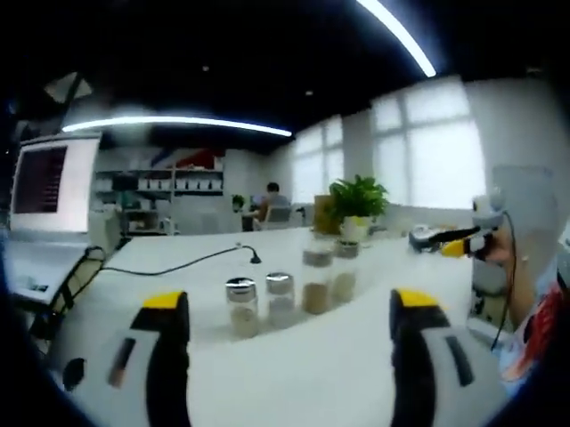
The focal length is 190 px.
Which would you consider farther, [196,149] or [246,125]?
[196,149]

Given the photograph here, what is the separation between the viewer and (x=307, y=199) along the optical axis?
4.183 metres

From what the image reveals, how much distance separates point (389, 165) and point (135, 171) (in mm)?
5788

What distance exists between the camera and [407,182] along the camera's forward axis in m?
2.204

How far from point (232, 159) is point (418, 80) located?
508.9cm

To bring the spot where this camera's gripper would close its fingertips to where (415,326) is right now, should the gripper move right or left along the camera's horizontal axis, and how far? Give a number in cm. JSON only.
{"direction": "right", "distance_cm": 5.9}

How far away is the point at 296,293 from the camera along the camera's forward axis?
39.9cm

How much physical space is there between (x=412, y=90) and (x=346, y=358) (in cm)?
312.9

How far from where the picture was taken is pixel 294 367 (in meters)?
0.173

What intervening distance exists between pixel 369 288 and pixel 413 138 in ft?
8.402

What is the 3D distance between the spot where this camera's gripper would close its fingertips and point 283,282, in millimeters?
153

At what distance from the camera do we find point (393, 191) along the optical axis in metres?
2.413

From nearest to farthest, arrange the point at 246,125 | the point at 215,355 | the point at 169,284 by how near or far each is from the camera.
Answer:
the point at 215,355 < the point at 169,284 < the point at 246,125

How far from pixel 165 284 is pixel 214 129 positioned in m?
5.071

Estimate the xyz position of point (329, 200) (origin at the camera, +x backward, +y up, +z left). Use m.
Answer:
(-1.161, 0.068, -0.253)

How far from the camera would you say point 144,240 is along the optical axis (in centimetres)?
76.0

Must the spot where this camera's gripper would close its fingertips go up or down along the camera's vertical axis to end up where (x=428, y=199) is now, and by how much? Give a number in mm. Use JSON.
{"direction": "up", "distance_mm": 202}

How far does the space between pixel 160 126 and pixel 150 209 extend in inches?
86.80

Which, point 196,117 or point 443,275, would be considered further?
point 196,117

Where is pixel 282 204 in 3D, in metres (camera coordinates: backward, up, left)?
(-2.827, 0.109, 0.111)

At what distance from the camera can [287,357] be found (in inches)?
7.67

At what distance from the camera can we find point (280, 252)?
756 mm

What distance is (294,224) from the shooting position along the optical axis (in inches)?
127.17

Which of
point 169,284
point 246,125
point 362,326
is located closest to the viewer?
point 362,326

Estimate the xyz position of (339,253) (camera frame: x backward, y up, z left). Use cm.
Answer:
(-34.9, -8.2, -9.7)

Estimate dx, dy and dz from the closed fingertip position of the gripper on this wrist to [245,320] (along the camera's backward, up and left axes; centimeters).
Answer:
(-10.8, -11.0, 6.3)
